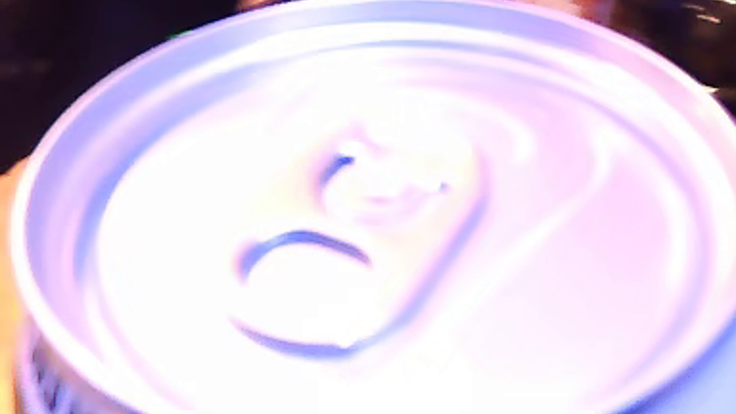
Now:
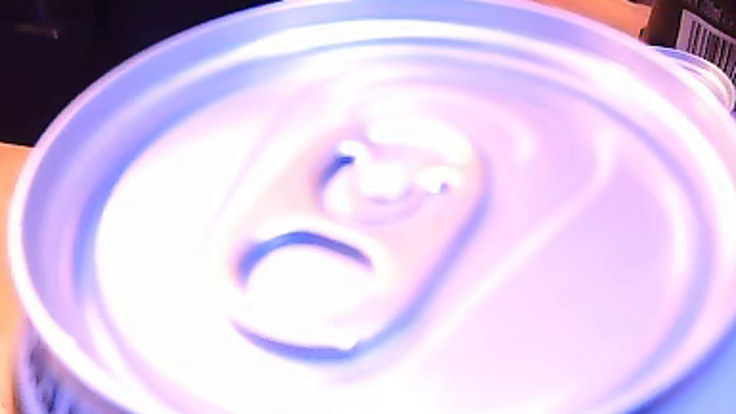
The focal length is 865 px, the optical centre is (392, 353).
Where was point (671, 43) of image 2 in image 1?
hidden
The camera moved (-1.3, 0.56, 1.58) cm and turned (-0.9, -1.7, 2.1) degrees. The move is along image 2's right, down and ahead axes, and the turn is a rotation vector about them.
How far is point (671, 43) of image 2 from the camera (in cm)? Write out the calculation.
Same point in image 1: hidden, so can't triangulate
Depth: about 39.5 cm
